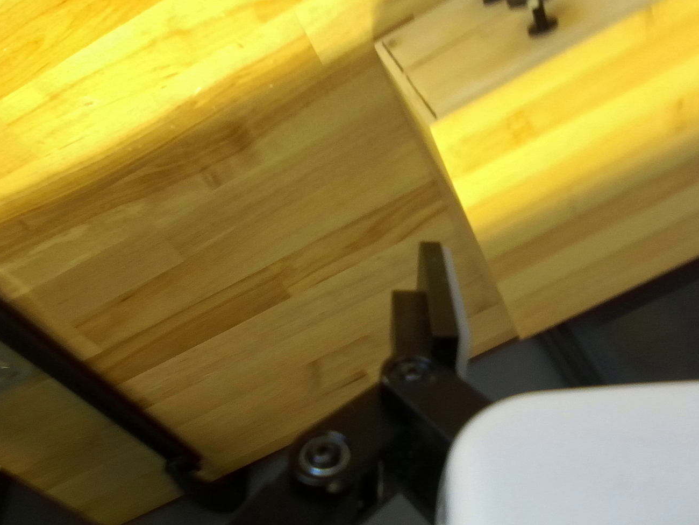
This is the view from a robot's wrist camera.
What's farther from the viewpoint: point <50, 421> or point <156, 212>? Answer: Point <50, 421> sits farther back.
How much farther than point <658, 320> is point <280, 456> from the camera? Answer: 97 mm, approximately.
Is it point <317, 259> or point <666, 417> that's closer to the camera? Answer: point <666, 417>
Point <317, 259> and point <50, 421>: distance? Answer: Approximately 339 mm.
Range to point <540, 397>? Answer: 75 mm or so.
